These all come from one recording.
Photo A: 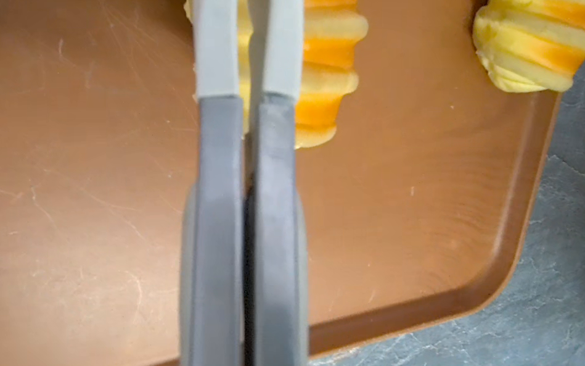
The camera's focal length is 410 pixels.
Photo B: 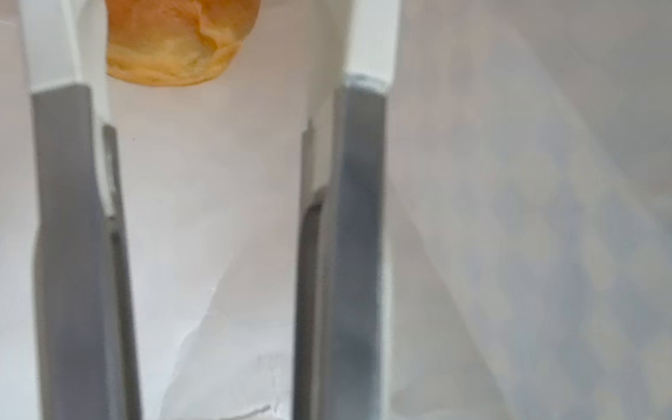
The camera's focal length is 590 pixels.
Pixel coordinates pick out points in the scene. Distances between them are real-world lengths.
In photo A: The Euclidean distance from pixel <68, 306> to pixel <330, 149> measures 14 centimetres.
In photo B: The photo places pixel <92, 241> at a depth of 6 centimetres.
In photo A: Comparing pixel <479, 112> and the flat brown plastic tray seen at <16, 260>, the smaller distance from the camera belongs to the flat brown plastic tray seen at <16, 260>.
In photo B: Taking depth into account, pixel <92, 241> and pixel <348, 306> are 3 centimetres apart.
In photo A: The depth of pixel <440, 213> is 26 centimetres.
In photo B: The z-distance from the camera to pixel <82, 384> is 6 centimetres.
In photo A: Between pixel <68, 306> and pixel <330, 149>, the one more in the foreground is pixel <68, 306>.
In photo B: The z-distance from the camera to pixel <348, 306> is 7 centimetres.
